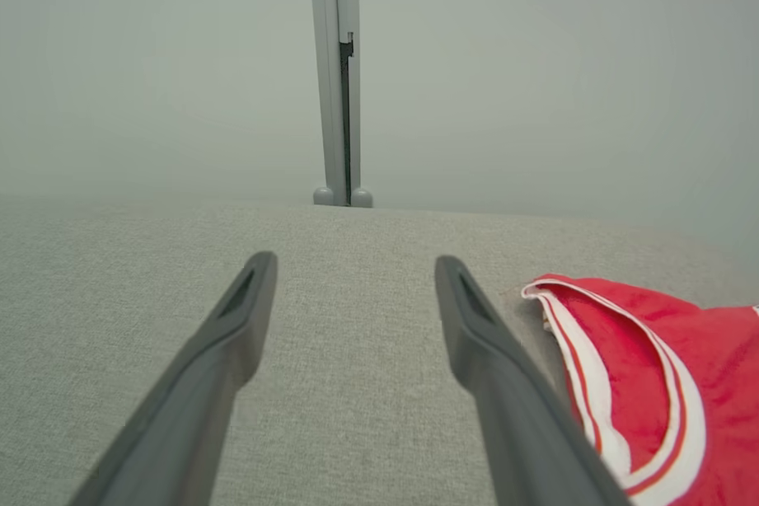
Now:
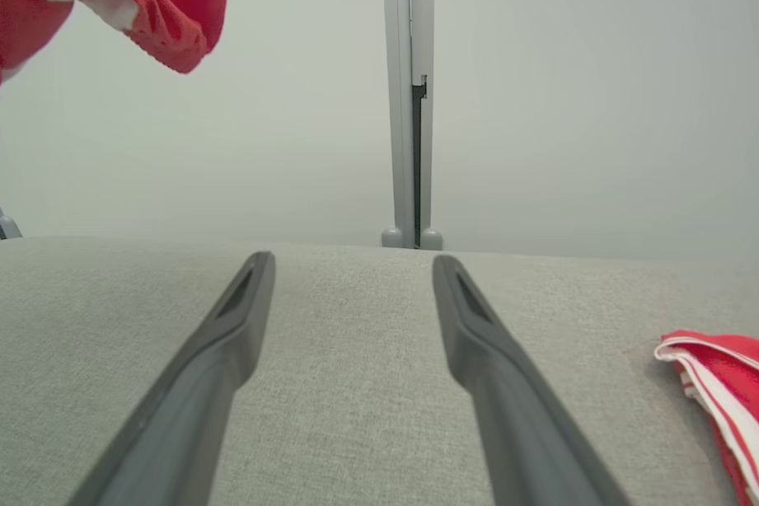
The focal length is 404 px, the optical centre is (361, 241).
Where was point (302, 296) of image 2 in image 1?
[212, 249]
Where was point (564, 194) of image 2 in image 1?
[485, 156]
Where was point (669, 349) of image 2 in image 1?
[535, 289]
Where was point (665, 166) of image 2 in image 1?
[575, 131]
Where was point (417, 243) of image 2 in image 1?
[348, 201]
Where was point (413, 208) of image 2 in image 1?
[343, 168]
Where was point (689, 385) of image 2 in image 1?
[546, 319]
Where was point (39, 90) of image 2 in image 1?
out of view
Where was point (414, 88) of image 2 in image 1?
[341, 45]
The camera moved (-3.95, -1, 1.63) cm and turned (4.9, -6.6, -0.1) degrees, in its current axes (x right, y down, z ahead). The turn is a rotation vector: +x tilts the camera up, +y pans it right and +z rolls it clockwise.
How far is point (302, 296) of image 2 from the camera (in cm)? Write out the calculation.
In image 1: (212, 249)
Lens distortion: small
With the camera's turn undone = (212, 249) rotated by (-4.9, 6.6, 0.1) degrees = (262, 283)
Parallax in x = 262 - 302 = -40 px
Pixels from centre = 262 - 361 = -99 px
Depth = (focal length × move right - pixels from centre × move ahead) / parallax = (404 × (-3.95) - (-99) × 1.63) / (-40) = (-1595.8 - (-161.37)) / (-40) = -1434.43 / (-40) = 35.9 cm
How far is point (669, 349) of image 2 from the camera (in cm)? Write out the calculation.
In image 1: (535, 289)
Lens distortion: too large to triangulate
Depth ≈ 24.9 cm
